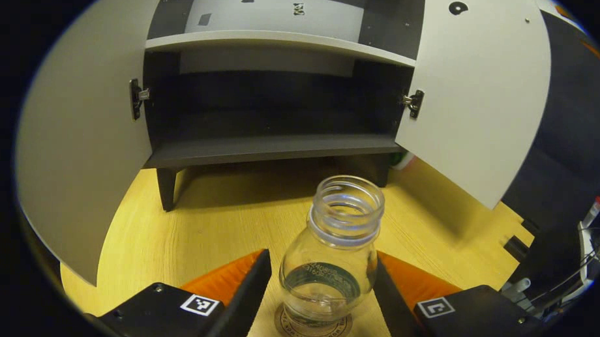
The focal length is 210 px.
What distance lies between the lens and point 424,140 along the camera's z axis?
304 mm

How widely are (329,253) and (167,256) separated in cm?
28.3

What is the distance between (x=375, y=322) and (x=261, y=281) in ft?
0.617

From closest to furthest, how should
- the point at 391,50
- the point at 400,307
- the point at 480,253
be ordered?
the point at 400,307, the point at 480,253, the point at 391,50

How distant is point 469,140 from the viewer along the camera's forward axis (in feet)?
0.723

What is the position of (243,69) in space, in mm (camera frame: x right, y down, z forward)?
(-148, -280, 457)

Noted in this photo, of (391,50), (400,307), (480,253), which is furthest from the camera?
(391,50)

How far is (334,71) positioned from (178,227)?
21.85 inches

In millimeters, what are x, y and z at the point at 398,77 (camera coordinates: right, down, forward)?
(190, -208, 344)

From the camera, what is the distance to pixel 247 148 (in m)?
0.305

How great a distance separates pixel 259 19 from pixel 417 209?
2.080 ft

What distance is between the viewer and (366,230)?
0.099 meters

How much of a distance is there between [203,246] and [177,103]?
1.298 feet

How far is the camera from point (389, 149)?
36.0 cm

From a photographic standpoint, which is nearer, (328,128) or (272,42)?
(272,42)

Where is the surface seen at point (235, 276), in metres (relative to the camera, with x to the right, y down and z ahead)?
(-0.041, 0.074, 0.107)

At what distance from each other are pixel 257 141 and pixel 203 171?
205 mm

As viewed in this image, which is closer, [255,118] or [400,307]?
[400,307]

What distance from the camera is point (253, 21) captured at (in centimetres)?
38.6

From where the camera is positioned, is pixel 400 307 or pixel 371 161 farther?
pixel 371 161

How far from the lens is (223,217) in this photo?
0.340 meters

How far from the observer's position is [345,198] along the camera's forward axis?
11.3 centimetres

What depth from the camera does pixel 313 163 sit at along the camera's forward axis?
0.511 meters
